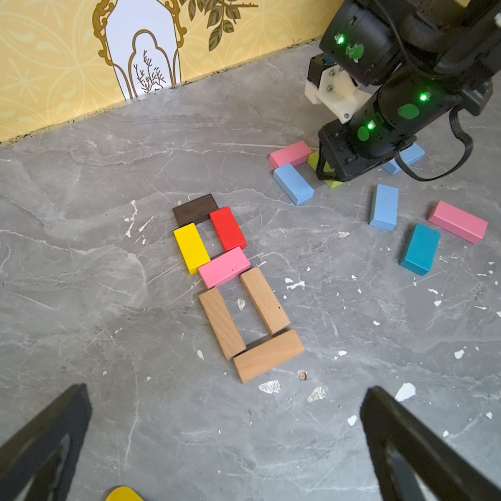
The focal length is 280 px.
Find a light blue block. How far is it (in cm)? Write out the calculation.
Location: (289, 178)
Opposite edges: (280, 167), (306, 199)
Size in pixels = sqrt((306 - 280)^2 + (199 - 167)^2) = 41 px
Actual size: about 6.2 cm
Depth = focal length * actual size / size in pixels = 280 * 6.2 / 41 = 42.3 cm
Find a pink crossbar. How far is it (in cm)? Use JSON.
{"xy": [447, 216], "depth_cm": 36.5}
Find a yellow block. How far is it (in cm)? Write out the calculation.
Location: (188, 239)
Opposite edges: (183, 226), (200, 266)
Size in pixels = sqrt((200 - 183)^2 + (266 - 226)^2) = 43 px
Actual size: about 5.8 cm
Depth = focal length * actual size / size in pixels = 280 * 5.8 / 43 = 37.8 cm
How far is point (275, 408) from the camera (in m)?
0.285
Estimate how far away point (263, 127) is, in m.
0.483
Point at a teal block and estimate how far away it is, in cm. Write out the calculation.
Location: (422, 244)
Opposite edges: (412, 271), (431, 228)
Size in pixels = sqrt((431 - 412)^2 + (271 - 228)^2) = 47 px
Actual size: about 6.2 cm
Depth = focal length * actual size / size in pixels = 280 * 6.2 / 47 = 36.9 cm
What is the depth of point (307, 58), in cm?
57.6
